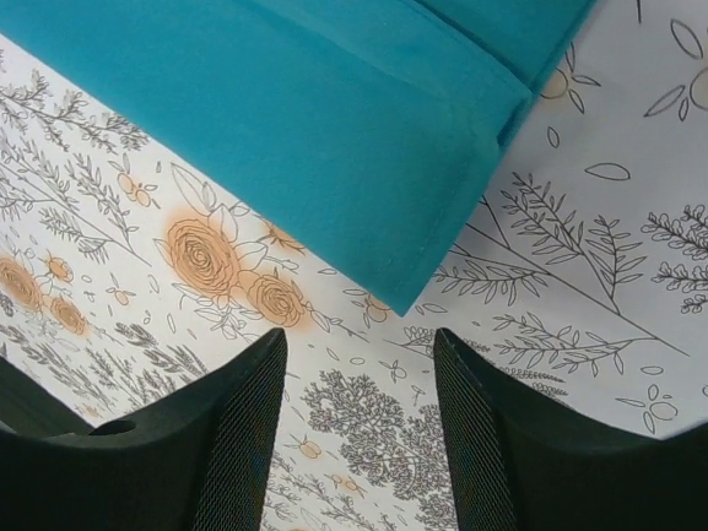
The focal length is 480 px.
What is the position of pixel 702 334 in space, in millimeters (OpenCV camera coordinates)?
(106, 21, 143)

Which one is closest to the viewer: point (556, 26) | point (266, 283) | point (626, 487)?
point (626, 487)

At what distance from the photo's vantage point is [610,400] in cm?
16.7

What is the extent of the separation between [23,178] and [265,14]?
0.593 feet

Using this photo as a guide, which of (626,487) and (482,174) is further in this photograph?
(482,174)

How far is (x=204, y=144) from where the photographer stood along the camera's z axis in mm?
185

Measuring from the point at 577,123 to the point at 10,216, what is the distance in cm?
29.6

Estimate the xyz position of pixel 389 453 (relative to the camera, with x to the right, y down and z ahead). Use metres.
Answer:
(0.018, 0.092, 0.234)

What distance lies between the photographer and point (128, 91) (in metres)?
0.187

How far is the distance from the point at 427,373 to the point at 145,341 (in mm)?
173

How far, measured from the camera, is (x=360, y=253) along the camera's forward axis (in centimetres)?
17.6

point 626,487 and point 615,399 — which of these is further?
point 615,399

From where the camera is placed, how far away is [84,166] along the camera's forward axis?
0.748 feet

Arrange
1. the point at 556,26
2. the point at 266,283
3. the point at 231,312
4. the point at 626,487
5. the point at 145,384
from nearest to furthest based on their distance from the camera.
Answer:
the point at 626,487
the point at 556,26
the point at 266,283
the point at 231,312
the point at 145,384

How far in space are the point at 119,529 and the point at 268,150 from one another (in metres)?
0.139

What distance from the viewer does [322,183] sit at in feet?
0.562

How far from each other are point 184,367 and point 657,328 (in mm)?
234

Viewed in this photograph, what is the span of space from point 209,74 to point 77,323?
210 millimetres

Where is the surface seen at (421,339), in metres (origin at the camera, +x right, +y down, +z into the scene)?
(0.027, 0.029, 0.191)

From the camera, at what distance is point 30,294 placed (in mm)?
313

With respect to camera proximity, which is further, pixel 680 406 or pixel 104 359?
pixel 104 359

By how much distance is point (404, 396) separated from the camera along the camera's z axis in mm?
211

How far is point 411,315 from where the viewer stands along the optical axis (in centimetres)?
18.8
